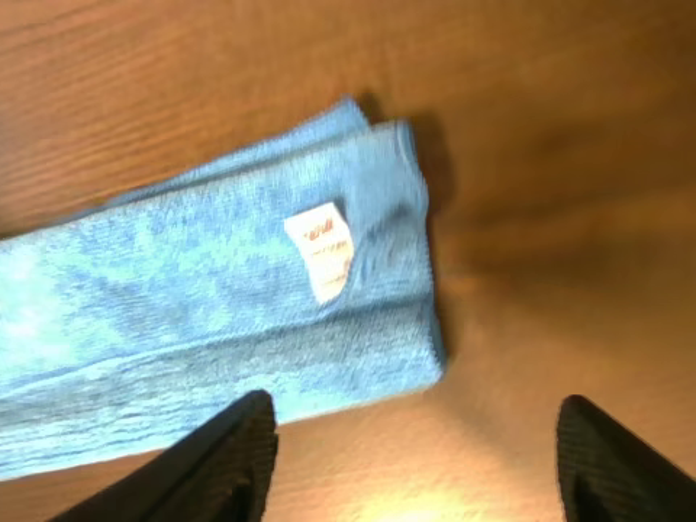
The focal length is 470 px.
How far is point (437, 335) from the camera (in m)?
0.177
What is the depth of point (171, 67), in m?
0.235
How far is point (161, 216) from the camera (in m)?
0.193
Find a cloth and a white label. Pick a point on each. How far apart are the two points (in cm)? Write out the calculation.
Cloth: at (138, 312), depth ~ 20.1 cm
White label: at (316, 226), depth ~ 18.4 cm
Difference across the image ~ 8.8 cm
Depth difference = 20.1 - 18.4 = 1.7 cm
Straight-line distance = sqrt(difference across the image**2 + depth difference**2) = sqrt(8.8**2 + 1.7**2) = 9.0 cm
